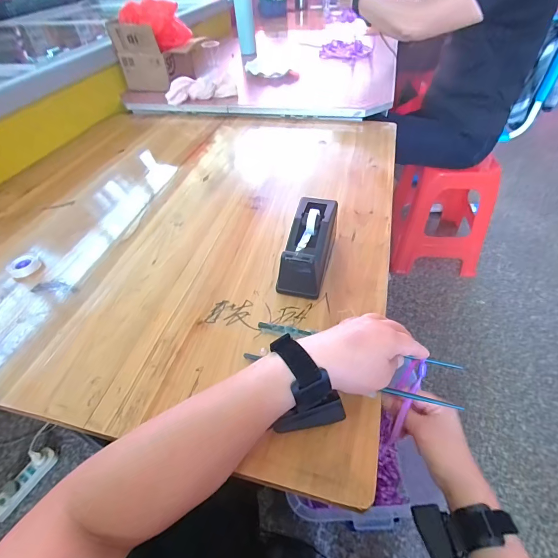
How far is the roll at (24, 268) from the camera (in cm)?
54.0
